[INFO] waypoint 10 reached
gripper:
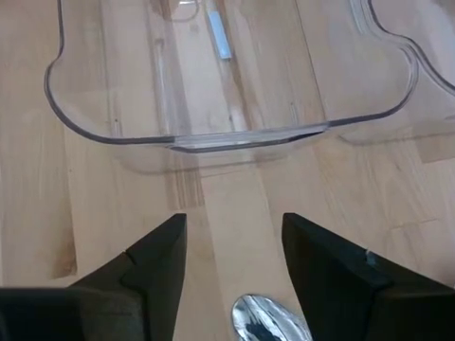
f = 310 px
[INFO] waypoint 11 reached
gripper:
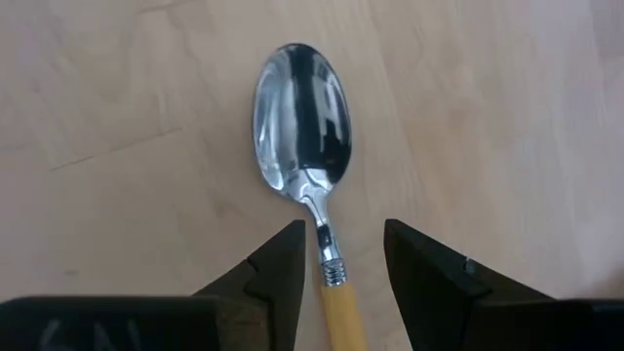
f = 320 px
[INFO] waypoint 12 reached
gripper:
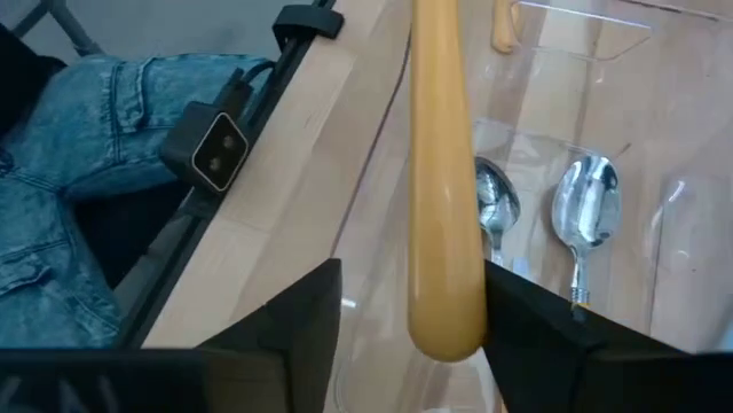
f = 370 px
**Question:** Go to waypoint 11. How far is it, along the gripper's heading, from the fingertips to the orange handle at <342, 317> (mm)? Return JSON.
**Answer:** {"result_mm": 10}

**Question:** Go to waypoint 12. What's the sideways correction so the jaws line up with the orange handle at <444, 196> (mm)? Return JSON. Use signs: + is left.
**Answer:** {"left_mm": -8}

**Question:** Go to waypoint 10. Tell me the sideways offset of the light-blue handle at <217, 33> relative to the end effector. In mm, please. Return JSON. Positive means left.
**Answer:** {"left_mm": 1}

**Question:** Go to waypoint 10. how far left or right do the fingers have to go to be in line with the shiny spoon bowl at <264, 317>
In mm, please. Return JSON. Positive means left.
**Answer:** {"left_mm": -30}

